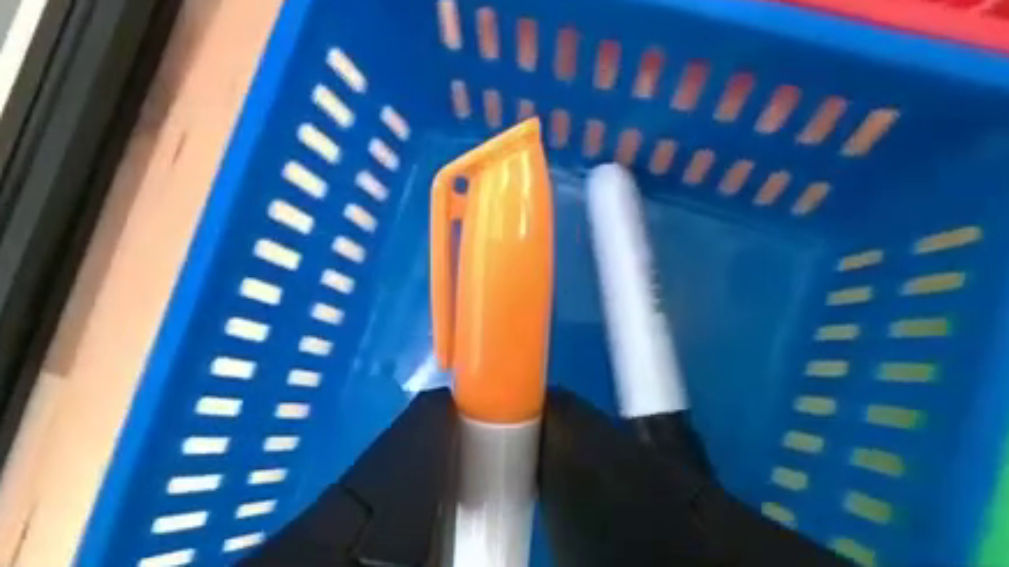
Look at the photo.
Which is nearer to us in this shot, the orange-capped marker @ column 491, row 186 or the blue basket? It looks like the orange-capped marker is nearer.
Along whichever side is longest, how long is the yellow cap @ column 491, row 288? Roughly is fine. Probably 4 cm.
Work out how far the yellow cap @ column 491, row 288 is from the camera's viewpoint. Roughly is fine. Around 10 cm.
